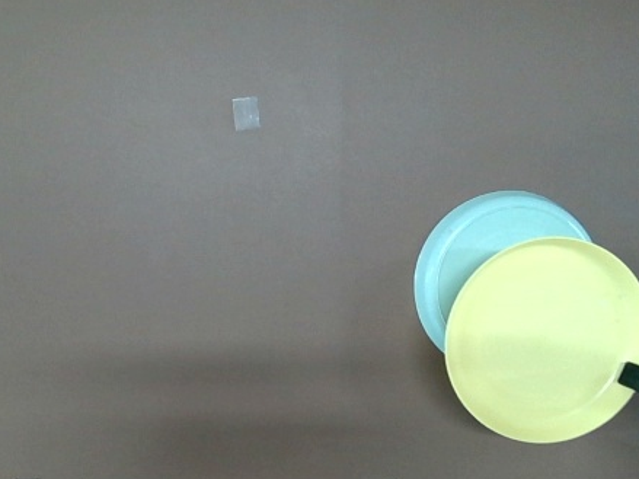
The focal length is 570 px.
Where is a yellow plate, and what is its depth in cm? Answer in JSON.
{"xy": [550, 316], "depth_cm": 49.1}
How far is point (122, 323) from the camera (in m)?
0.557
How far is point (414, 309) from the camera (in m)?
0.551
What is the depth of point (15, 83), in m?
0.532
